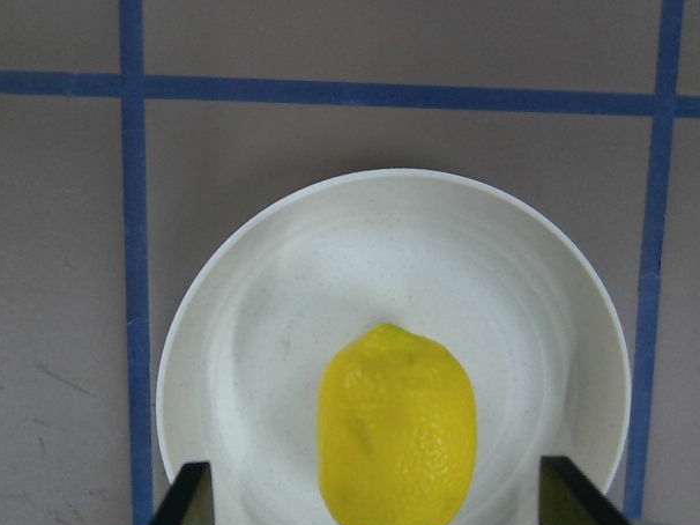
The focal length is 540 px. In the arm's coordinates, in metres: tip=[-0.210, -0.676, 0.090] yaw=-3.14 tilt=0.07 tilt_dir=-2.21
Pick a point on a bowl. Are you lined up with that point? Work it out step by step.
Bowl: at (434, 253)
Going straight down, the gripper lands at: (364, 442)
Offset right in the picture ~ 0.037 m
Offset up in the picture ~ 0.063 m
Picture right, in the arm's axes = (cos(yaw), sin(yaw)) = (cos(-3.14), sin(-3.14)) = (-1.000, -0.002)
Picture up, in the arm's axes = (-sin(yaw), cos(yaw)) = (0.002, -1.000)
Move = offset right * picture right + offset up * picture up = 0.037 * (-1.000, -0.002) + 0.063 * (0.002, -1.000) = (-0.037, -0.063) m
New position = tip + move = (-0.210, -0.676) + (-0.037, -0.063) = (-0.247, -0.739) m
Length of the move = sqrt((-0.037)**2 + (-0.063)**2) = 0.073 m
Lined up (within 0.02 m)? 0.073 >= 0.02, so no
